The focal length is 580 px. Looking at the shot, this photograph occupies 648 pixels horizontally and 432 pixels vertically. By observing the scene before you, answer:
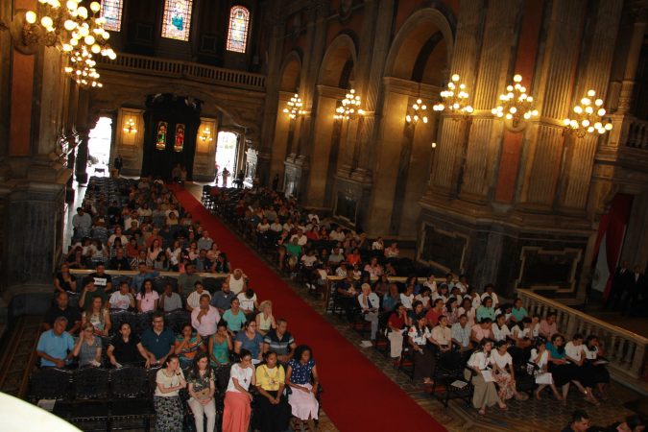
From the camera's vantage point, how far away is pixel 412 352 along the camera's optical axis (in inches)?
425

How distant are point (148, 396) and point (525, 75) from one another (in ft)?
39.3

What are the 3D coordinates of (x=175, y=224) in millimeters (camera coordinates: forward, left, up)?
(16453, 4253, -233)

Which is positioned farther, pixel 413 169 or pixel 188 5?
pixel 188 5

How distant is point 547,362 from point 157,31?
30.7m

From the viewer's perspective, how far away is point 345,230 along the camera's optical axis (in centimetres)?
2014

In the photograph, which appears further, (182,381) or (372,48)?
(372,48)

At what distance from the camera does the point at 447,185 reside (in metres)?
16.7

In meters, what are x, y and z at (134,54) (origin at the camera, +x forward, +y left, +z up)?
(32.25, 10.60, 9.06)

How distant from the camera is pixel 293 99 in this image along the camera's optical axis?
28984mm

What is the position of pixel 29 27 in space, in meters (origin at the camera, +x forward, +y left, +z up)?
(10.25, 5.25, 3.36)

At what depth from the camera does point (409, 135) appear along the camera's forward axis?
2109cm

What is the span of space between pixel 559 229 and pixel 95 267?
37.3ft

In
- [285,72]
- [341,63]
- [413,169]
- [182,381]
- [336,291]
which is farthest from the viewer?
[285,72]

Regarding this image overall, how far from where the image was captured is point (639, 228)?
55.9ft

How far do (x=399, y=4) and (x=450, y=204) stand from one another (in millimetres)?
8154

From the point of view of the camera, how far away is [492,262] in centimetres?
1484

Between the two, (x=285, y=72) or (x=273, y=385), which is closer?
(x=273, y=385)

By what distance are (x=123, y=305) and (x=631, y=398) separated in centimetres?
935

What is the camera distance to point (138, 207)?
18.3 m

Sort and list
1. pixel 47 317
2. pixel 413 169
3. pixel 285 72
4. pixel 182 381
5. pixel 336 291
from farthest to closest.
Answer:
pixel 285 72, pixel 413 169, pixel 336 291, pixel 47 317, pixel 182 381

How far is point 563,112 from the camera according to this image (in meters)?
14.7

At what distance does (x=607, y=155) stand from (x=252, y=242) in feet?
37.7
